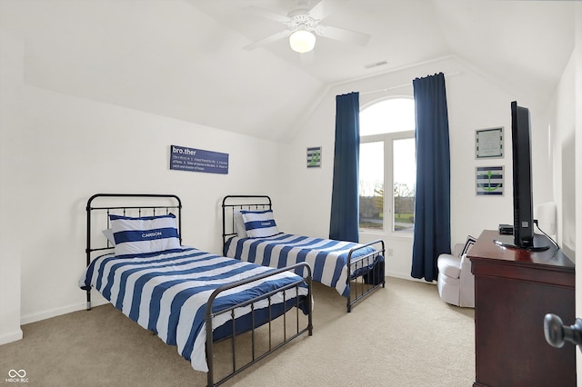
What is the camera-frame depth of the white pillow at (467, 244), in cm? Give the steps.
Opposite edges: (471, 235), (462, 257)
Actual span across the line of sight ≈ 27.4 cm
Span in the image = √((471 - 462)² + (257 - 235)²) = 24 px
Focal length ≈ 300 px
Distance from the camera = focal length · actual span / span in the image = 300 · 27.4 / 24 = 342.5 cm
